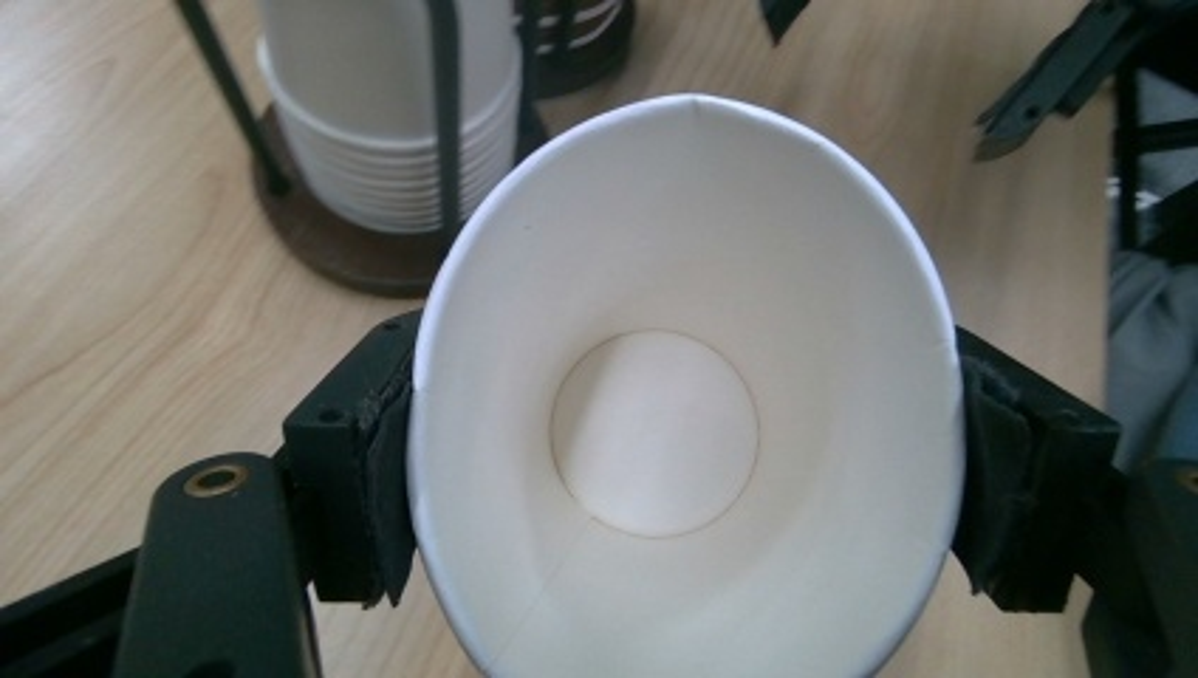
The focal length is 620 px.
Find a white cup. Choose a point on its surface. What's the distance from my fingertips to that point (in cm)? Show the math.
Where the fingertips would meet: pixel (653, 350), depth ≈ 11.2 cm
White cup: pixel (685, 411), depth ≈ 12.1 cm
Forward = object depth − fingertip depth = 12.1 − 11.2 = 0.9 cm
Right of the fingertips ≈ 0.7 cm
Down from the fingertips ≈ 1.2 cm
Straight-line distance = √(forward² + right² + down²) = √(0.9² + 0.7² + 1.2²) = 1.7 cm
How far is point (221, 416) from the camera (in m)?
0.189
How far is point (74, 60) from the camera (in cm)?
23.0
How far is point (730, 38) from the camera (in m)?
0.296
